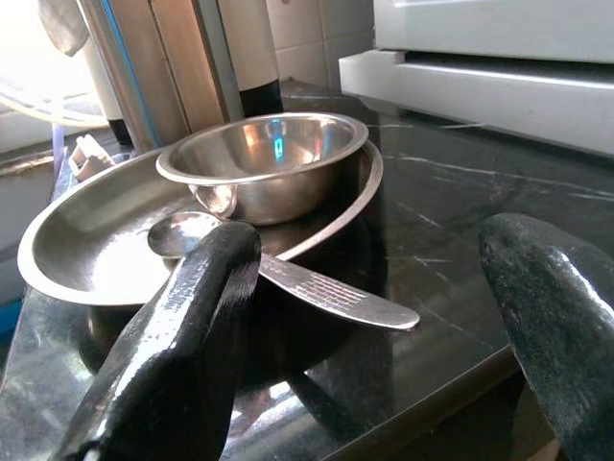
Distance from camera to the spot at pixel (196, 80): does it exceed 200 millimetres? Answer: Yep.
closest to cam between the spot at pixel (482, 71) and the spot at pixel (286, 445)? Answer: The spot at pixel (286, 445).
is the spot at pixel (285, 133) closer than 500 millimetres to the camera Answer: Yep.
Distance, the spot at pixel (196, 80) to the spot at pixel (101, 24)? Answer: 78 millimetres.
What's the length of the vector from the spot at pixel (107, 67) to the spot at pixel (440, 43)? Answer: 312 millimetres.
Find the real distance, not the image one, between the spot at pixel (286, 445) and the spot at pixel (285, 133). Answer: 184 millimetres.
